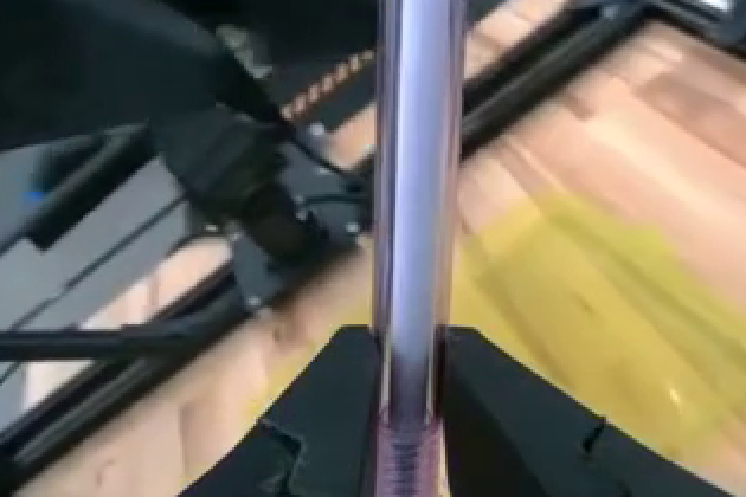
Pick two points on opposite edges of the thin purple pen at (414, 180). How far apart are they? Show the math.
Physical size: about 1.0 cm
Endpoints: (377, 180), (455, 182)
Apparent size = sqrt((455 - 377)^2 + (182 - 180)^2) = 78 px
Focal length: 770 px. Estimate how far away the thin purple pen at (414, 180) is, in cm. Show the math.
Distance = focal length * physical size / apparent size = 770 * 1.0 / 78 = 9.9 cm
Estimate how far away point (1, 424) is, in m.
0.795
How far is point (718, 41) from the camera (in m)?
0.570
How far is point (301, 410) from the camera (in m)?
0.077
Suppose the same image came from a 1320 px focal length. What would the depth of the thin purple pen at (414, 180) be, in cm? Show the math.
Distance = focal length * physical size / apparent size = 1320 * 1.0 / 78 = 16.9 cm
